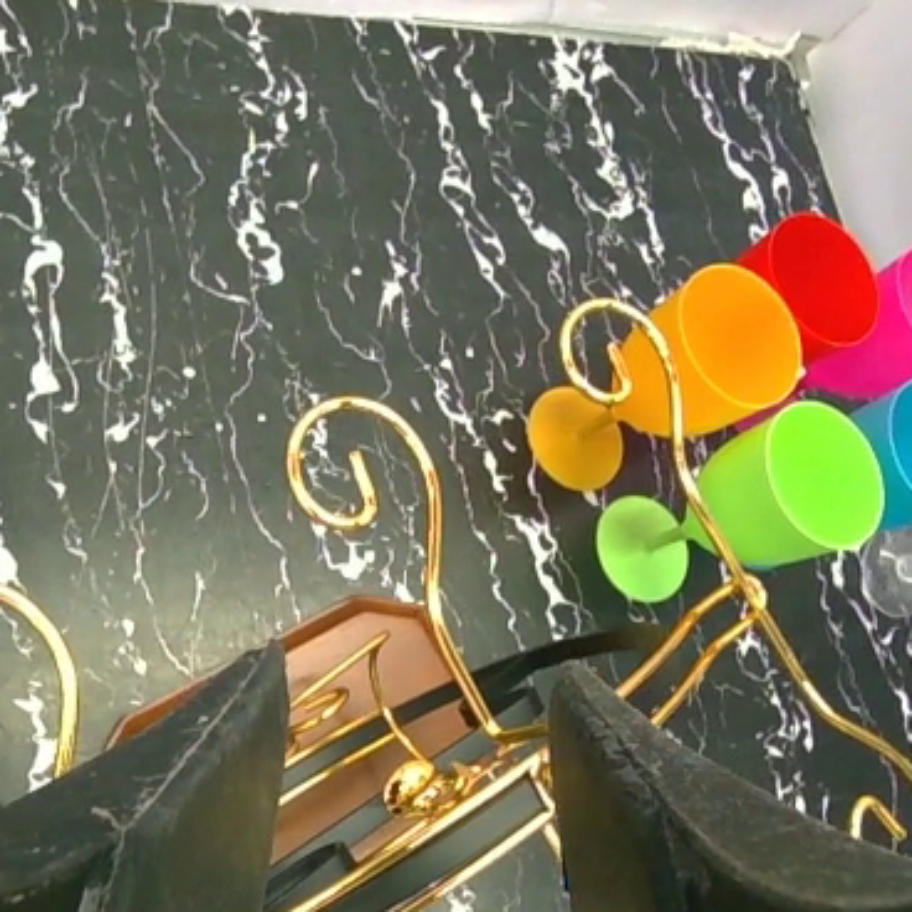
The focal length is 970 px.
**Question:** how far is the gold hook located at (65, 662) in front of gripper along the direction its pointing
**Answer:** Approx. 0.184 m

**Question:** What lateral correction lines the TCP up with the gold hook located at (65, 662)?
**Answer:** Left: 0.177 m

